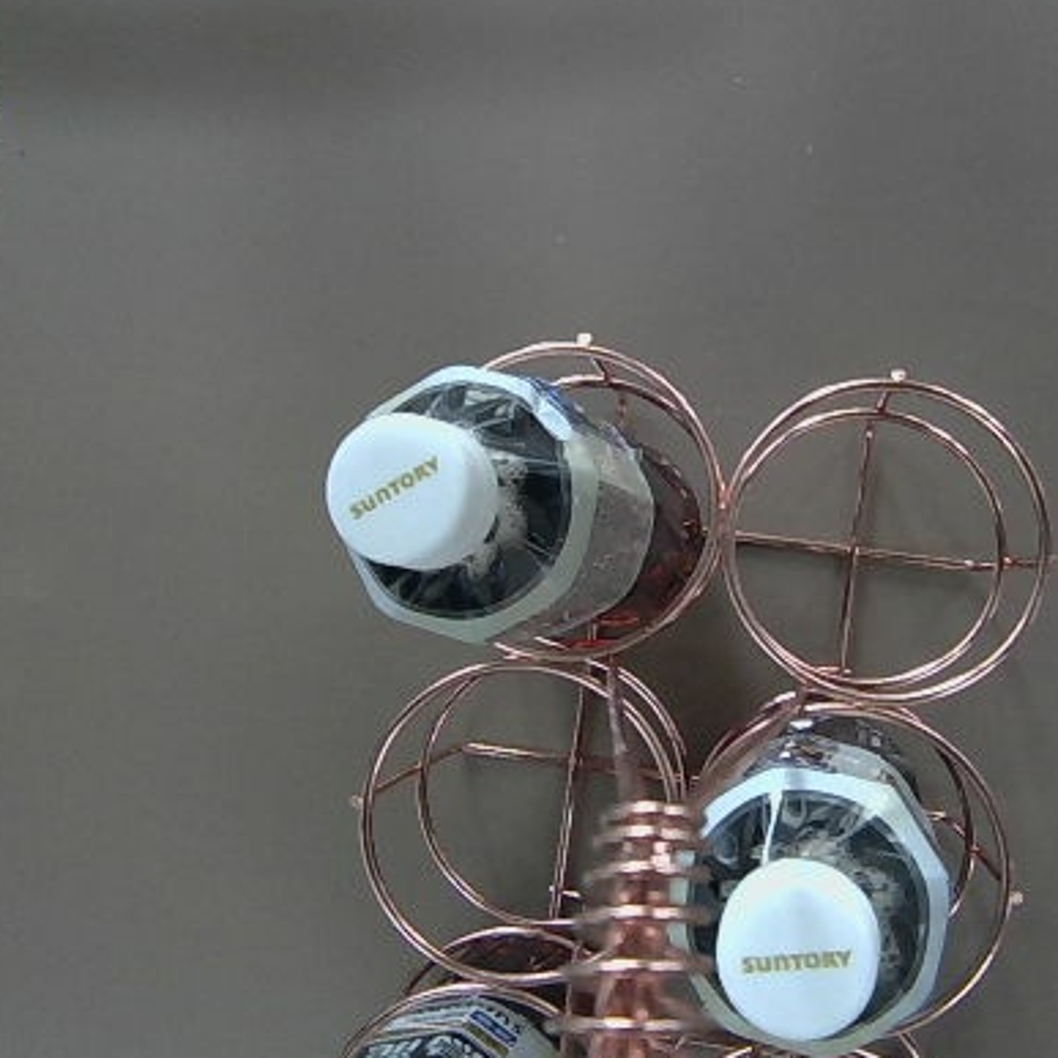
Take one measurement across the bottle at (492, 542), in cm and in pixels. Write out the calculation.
Actual size ≈ 6.2 cm
Endpoints: (436, 629), (581, 407)
Apparent size = √((581 − 436)² + (629 − 407)²) = 265 px
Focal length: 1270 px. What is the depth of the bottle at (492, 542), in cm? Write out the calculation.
Depth = focal length × actual size ÷ apparent size = 1270 × 6.2 ÷ 265 = 29.7 cm
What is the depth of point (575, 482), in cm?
28.7
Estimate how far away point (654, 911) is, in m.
0.281
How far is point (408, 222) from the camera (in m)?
0.474
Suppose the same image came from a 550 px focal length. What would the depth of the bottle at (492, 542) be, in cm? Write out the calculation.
Depth = focal length × actual size ÷ apparent size = 550 × 6.2 ÷ 265 = 12.9 cm
